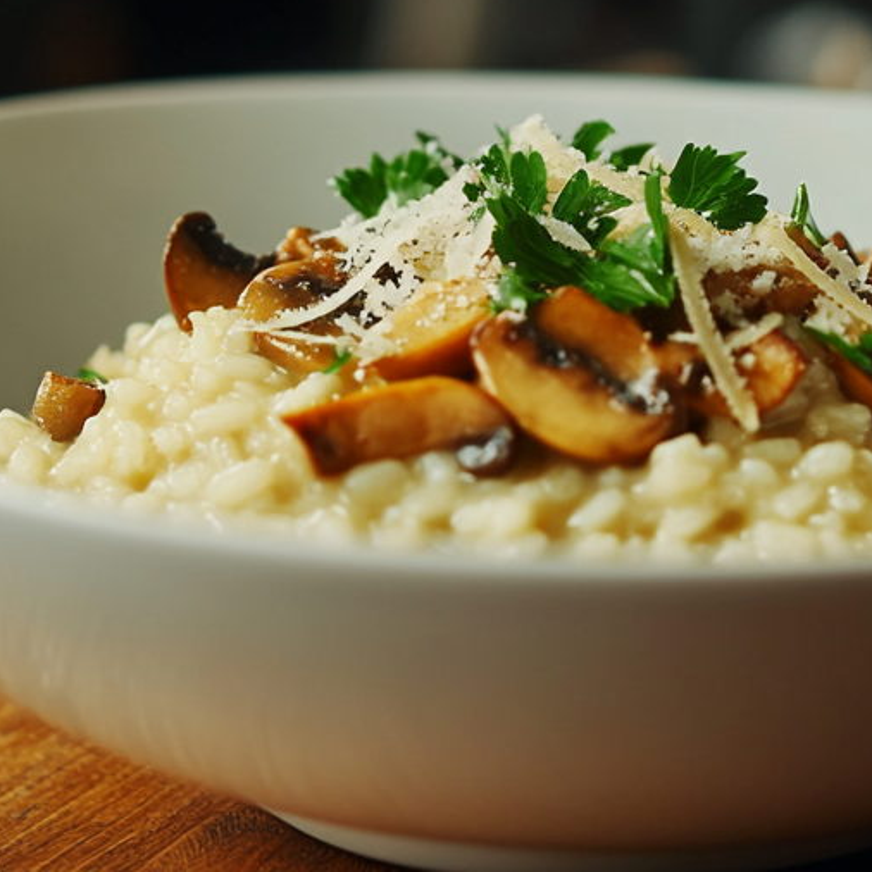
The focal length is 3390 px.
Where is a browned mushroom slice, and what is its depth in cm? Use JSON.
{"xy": [405, 426], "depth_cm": 38.6}
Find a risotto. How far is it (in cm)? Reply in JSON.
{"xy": [586, 381], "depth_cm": 38.3}
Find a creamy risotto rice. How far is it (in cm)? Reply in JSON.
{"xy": [578, 509], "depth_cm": 38.4}
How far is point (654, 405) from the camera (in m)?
0.385
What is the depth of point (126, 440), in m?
0.408
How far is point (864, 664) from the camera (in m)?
0.328
